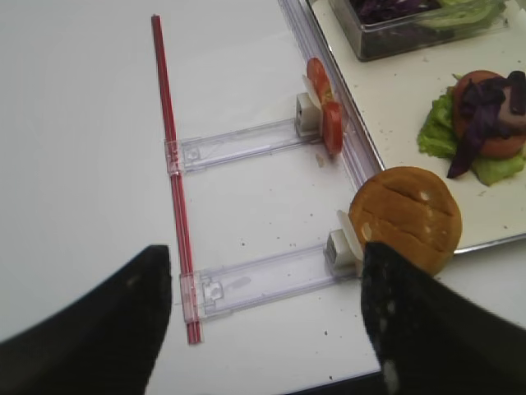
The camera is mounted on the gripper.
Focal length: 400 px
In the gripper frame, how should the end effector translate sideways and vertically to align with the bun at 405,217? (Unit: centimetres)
Right by 10.3 cm; down by 6.3 cm

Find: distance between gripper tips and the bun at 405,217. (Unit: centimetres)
19.9 cm

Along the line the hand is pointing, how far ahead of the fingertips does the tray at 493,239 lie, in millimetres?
185 mm

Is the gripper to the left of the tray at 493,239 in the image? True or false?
True

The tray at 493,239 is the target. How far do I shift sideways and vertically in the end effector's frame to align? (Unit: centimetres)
Right by 18.8 cm; down by 9.6 cm

